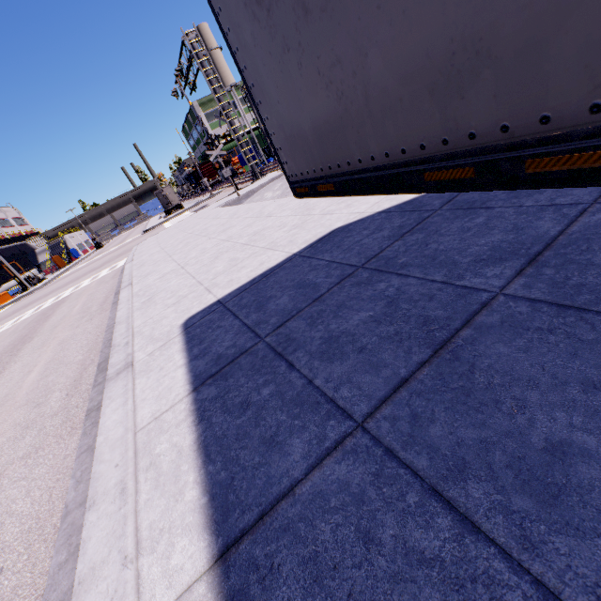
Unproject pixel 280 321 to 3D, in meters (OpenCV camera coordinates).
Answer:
(-0.19, 0.20, 2.88)

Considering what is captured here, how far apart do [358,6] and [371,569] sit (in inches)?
84.1

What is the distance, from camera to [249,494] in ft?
4.99

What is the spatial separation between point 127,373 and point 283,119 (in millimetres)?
3021

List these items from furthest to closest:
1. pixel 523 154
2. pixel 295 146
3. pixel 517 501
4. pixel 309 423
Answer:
pixel 295 146, pixel 309 423, pixel 517 501, pixel 523 154

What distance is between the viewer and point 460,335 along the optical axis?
5.87ft

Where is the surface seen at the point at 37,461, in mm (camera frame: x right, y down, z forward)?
(-2794, 1708, 3188)

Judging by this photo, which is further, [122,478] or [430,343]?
[122,478]

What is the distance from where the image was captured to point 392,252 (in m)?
3.09

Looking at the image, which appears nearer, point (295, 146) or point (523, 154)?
point (523, 154)

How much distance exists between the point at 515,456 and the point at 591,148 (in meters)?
1.08

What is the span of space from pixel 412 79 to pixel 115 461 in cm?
285

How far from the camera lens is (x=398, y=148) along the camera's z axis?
143cm

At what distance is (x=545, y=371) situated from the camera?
4.58ft

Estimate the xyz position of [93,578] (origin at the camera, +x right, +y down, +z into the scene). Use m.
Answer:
(-1.02, 1.37, 1.48)

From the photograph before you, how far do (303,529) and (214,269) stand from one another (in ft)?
16.0

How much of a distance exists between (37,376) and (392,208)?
7111 mm

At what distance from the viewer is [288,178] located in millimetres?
2746

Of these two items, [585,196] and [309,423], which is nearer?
[309,423]

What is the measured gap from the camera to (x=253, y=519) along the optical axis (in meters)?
1.41

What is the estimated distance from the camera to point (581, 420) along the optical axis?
1178 millimetres

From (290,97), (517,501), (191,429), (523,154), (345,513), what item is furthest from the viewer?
(191,429)

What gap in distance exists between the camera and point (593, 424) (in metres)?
1.15
